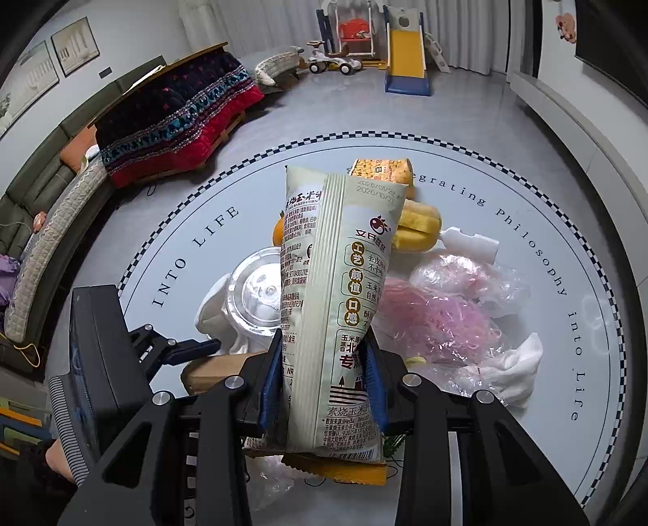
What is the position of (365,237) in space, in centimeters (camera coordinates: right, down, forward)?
(1.8, -1.6, 10.9)

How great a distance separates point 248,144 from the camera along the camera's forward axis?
132.1cm

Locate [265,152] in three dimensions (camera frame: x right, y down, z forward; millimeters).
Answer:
(-110, -230, 426)

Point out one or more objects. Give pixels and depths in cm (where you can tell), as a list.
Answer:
- sofa (48, 226)
- pink plastic bag (429, 319): 17.1 cm
- long cream corn-snack bag (344, 291): 10.4 cm
- quilted bench (182, 113): 89.2 cm

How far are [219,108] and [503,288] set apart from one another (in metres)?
1.664

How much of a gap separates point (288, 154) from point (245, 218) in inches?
6.28

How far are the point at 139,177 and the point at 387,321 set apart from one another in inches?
71.78

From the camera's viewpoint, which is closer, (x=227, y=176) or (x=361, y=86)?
(x=227, y=176)

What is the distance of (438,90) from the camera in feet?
5.020

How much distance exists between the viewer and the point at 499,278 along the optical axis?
0.188m

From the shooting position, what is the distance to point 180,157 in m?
1.055

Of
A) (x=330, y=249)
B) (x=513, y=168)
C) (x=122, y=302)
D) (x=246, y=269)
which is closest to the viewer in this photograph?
(x=330, y=249)

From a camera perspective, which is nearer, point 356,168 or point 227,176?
point 356,168

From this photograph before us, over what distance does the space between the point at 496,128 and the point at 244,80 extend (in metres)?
1.735

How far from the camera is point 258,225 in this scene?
32.5 centimetres

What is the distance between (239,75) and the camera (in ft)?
3.967

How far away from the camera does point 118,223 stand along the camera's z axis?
121.5 centimetres

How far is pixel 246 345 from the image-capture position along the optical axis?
21.5cm
